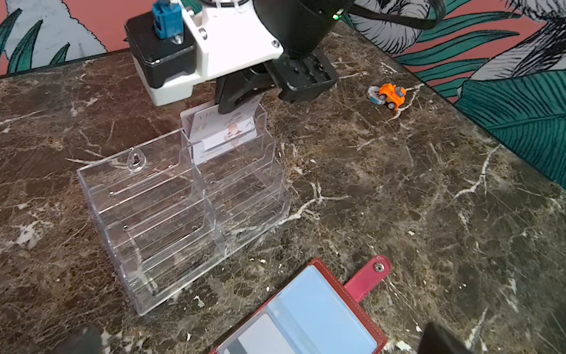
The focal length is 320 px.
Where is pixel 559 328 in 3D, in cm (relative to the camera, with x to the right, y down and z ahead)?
(32.9, 16.8, 42.7)

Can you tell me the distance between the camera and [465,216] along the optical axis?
19.57 inches

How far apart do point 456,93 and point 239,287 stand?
0.640m

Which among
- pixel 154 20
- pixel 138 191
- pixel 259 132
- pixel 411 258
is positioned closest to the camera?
pixel 154 20

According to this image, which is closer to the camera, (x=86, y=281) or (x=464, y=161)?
(x=86, y=281)

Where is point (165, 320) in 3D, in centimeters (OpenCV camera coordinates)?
(-11.3, 12.8, 30.9)

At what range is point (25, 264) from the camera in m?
0.300

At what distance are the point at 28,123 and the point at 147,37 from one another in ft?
1.093

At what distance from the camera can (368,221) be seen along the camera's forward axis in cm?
44.4

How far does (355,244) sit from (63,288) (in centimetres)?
32.2

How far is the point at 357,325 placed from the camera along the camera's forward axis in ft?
1.144

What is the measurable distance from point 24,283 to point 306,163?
0.349m

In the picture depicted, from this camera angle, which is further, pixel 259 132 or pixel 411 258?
pixel 411 258

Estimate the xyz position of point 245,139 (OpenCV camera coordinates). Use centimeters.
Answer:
(-4.5, -4.2, 37.0)

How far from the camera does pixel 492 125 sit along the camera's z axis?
70.7cm

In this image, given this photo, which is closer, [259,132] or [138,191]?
[138,191]

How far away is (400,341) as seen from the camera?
1.192 feet

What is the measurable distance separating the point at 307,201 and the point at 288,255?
0.081 m

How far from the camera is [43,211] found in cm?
33.2

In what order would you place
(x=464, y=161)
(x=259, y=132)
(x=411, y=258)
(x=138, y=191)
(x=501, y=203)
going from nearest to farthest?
(x=138, y=191), (x=259, y=132), (x=411, y=258), (x=501, y=203), (x=464, y=161)

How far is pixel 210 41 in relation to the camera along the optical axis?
187mm

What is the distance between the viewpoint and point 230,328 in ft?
1.060

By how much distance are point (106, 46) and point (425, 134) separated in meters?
0.572
